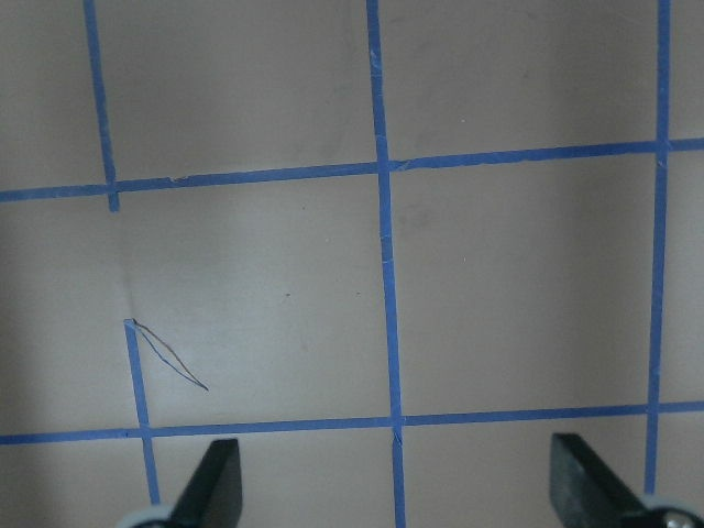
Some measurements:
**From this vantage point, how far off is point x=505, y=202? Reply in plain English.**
About 44.8 centimeters from the camera.

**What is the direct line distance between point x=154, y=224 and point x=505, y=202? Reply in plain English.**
They're about 31.5 centimeters apart.

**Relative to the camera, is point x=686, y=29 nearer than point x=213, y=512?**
nope

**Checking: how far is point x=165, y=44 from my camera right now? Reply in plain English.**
About 43.8 centimeters.

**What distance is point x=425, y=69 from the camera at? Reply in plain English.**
43.2 centimeters or so.

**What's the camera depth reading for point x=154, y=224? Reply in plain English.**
Somewhere near 46.5 centimeters.

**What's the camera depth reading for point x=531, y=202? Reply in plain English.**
Point x=531, y=202 sits about 44.7 centimeters away.

